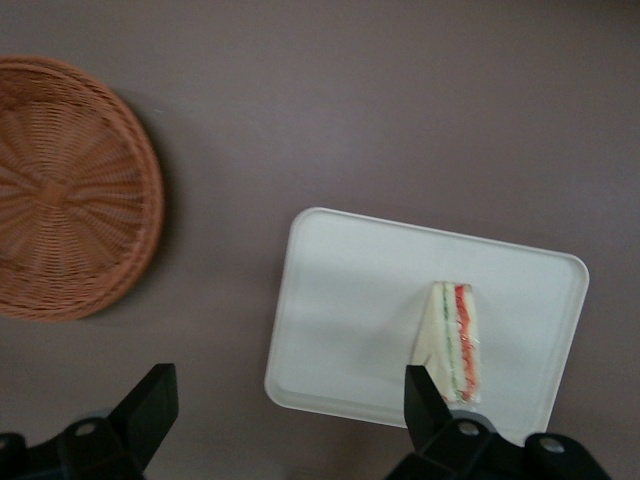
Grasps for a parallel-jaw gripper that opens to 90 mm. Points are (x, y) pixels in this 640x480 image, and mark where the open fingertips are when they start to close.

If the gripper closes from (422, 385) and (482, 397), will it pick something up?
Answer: Yes

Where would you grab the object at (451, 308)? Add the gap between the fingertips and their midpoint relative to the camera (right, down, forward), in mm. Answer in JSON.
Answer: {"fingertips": [[423, 366], [489, 375]], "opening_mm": 75, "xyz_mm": [150, 141, 435]}

